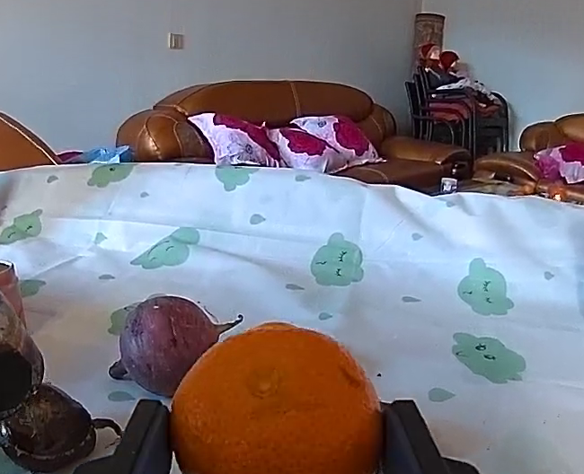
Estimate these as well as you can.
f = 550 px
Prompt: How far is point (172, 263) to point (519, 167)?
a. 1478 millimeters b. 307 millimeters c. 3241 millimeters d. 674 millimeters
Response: c. 3241 millimeters

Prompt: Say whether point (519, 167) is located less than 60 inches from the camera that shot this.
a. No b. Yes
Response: a. No

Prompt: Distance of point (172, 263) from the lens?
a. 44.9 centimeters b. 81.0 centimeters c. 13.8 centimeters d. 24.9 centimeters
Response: a. 44.9 centimeters

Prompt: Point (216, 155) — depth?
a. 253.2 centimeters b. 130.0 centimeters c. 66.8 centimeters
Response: a. 253.2 centimeters

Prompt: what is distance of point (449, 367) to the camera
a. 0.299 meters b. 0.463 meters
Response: a. 0.299 meters

